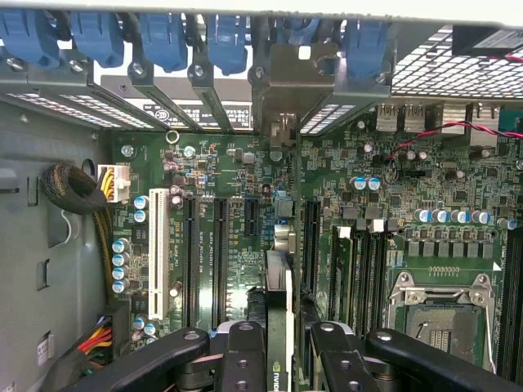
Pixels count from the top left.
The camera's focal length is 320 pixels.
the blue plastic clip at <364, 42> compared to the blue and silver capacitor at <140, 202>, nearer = The blue plastic clip.
